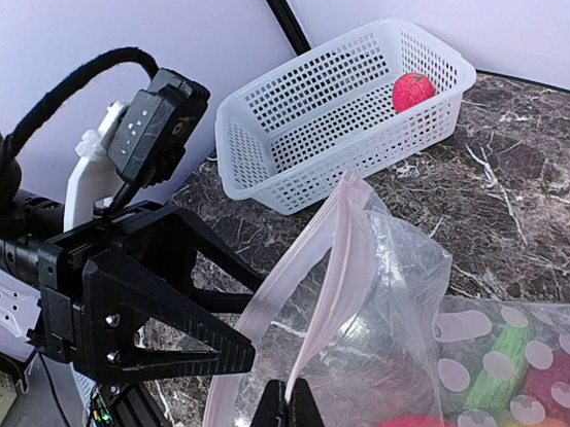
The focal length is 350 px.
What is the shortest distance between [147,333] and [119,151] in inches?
16.86

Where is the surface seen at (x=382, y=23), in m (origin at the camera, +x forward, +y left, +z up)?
(0.518, -0.164, 0.320)

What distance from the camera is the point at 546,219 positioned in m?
0.322

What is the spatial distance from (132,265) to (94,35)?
57.9 centimetres

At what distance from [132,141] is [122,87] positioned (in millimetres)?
545

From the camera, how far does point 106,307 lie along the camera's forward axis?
13.1cm

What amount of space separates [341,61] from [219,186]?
30.8cm

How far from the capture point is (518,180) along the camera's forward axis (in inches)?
14.37

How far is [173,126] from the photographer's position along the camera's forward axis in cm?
14.9

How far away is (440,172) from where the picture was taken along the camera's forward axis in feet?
1.403

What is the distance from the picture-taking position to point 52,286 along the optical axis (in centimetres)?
12.9

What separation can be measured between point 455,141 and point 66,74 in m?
0.642

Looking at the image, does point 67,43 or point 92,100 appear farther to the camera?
point 92,100

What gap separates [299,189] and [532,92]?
1.281 ft

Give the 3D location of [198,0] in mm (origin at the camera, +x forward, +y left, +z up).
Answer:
(617, 177, 435)

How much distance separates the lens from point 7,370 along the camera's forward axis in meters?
0.552

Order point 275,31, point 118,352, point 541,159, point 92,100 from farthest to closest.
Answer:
point 275,31 → point 92,100 → point 541,159 → point 118,352

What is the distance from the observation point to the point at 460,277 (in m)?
0.340

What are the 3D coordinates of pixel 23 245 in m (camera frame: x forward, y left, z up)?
(0.157, 0.144, -0.017)

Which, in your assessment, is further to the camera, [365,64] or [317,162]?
[365,64]

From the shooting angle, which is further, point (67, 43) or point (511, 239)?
point (67, 43)

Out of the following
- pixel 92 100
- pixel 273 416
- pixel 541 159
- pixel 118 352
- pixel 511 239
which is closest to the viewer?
pixel 273 416

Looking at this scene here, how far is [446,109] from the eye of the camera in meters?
0.391
